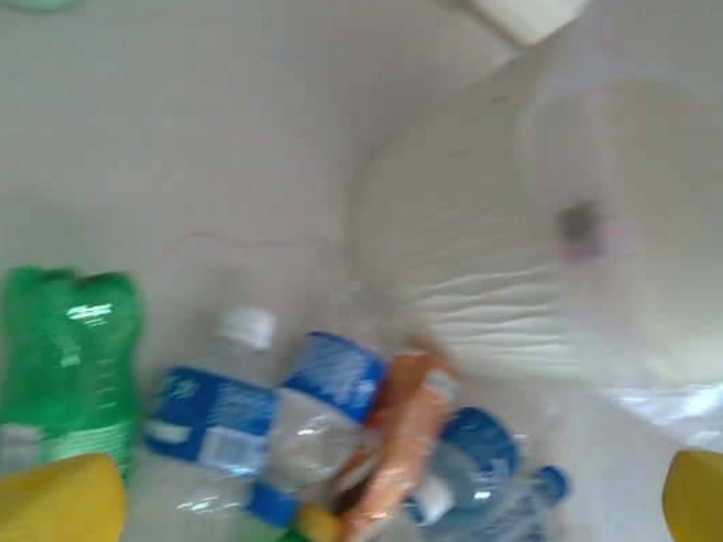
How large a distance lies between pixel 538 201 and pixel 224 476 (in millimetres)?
206

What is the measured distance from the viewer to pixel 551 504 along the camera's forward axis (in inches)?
17.59

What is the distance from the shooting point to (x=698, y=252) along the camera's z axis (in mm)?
199

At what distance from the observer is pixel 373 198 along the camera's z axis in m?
0.40

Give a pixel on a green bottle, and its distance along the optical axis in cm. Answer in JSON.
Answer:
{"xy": [66, 363], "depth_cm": 23.9}

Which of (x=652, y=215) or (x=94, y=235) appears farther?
(x=94, y=235)

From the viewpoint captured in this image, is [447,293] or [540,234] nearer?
[540,234]

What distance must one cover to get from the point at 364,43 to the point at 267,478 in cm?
34.9

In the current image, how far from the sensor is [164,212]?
336 millimetres

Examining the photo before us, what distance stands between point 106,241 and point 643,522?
2.078 feet

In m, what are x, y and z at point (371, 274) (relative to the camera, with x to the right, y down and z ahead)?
(0.008, 0.003, 0.392)

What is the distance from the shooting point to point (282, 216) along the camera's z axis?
38.5 centimetres

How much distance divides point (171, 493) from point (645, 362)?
0.23 m

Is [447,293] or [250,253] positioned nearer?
[447,293]

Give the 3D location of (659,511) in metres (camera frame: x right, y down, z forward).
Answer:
(0.358, 0.289, 0.627)

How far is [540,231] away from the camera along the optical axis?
0.26m

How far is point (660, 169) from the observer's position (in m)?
0.20

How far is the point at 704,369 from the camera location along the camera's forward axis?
0.21 meters
